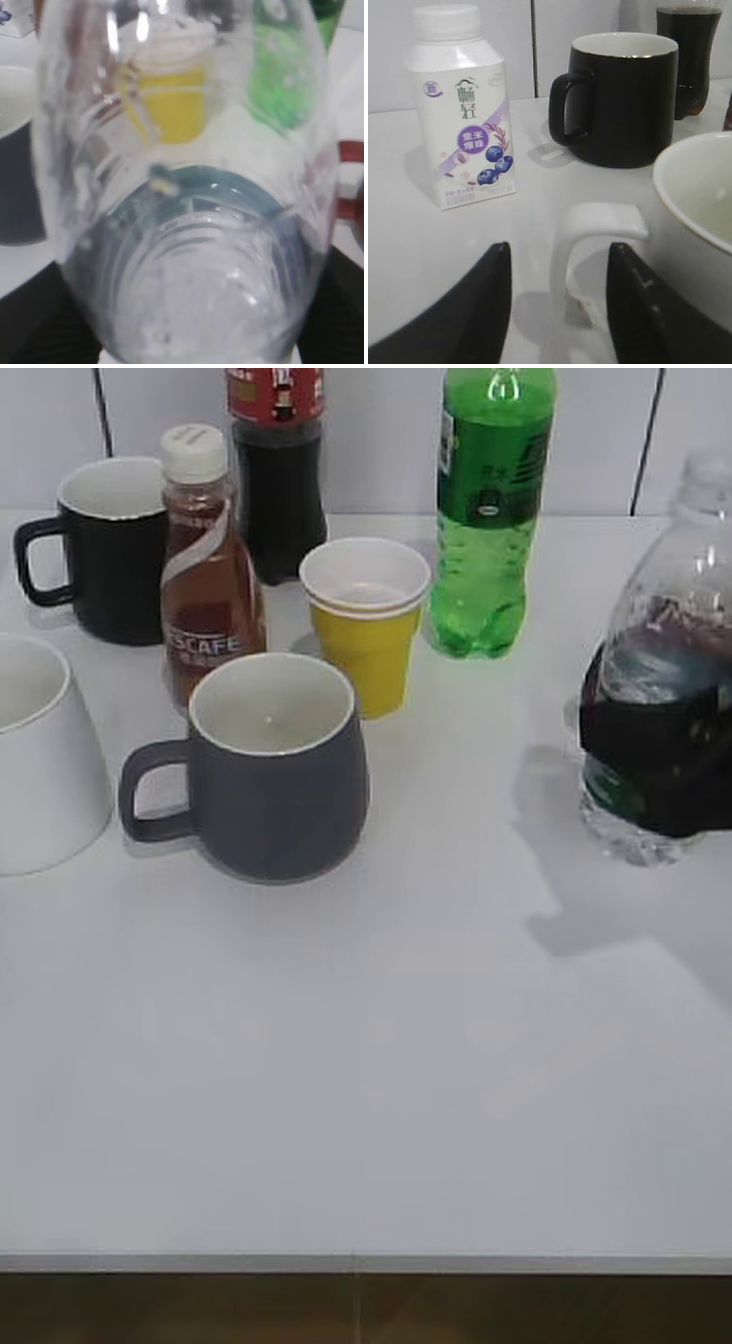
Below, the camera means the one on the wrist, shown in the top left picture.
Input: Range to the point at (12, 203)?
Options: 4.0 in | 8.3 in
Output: 8.3 in
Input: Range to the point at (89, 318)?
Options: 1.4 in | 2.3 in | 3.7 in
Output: 3.7 in
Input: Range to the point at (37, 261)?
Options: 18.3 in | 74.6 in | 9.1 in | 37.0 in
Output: 9.1 in
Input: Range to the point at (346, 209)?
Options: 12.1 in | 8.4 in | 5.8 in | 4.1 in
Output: 8.4 in
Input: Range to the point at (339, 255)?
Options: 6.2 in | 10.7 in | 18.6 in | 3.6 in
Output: 3.6 in
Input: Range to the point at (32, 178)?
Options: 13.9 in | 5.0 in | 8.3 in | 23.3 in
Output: 8.3 in
